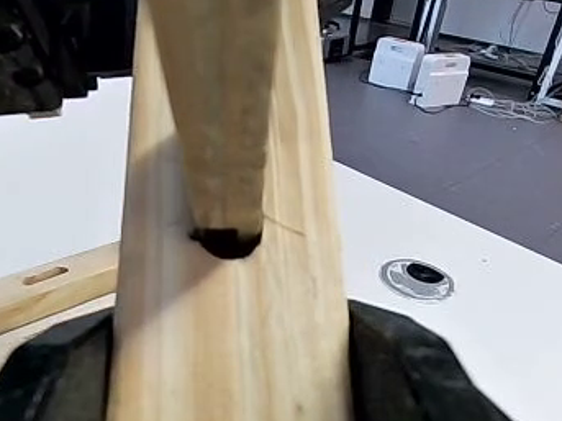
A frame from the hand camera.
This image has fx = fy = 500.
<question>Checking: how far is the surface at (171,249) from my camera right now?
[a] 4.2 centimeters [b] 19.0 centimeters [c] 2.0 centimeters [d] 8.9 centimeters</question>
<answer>d</answer>
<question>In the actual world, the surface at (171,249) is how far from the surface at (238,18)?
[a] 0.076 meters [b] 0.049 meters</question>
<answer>b</answer>
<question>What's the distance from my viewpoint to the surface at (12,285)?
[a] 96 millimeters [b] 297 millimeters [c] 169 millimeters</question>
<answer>b</answer>
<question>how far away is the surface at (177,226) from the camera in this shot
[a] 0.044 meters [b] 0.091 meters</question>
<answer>b</answer>
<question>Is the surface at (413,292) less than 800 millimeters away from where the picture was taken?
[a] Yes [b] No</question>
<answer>a</answer>
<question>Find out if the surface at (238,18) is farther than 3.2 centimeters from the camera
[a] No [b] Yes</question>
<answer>b</answer>
